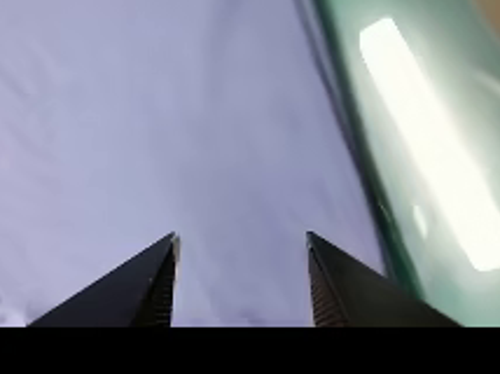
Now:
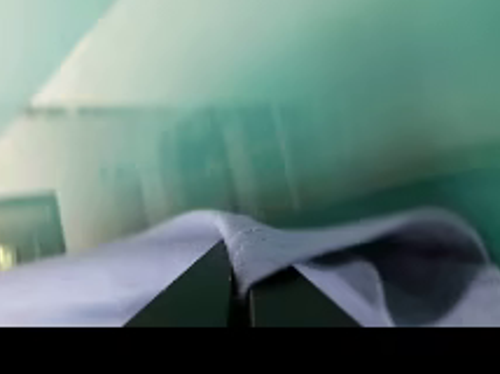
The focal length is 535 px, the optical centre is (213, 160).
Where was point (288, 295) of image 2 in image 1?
on the gripper
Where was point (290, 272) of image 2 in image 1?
on the gripper
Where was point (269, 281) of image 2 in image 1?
on the gripper
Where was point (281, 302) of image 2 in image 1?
on the gripper
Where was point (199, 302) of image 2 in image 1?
on the gripper
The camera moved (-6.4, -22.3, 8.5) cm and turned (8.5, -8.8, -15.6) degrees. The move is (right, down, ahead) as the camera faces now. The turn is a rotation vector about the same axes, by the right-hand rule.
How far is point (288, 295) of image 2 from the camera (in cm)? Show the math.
Same point in image 1: it moves with the camera, so can't triangulate
Depth by eye ≈ 14.2 cm
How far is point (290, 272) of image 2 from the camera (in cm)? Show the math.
Same point in image 1: it moves with the camera, so can't triangulate
Depth by eye ≈ 15.9 cm
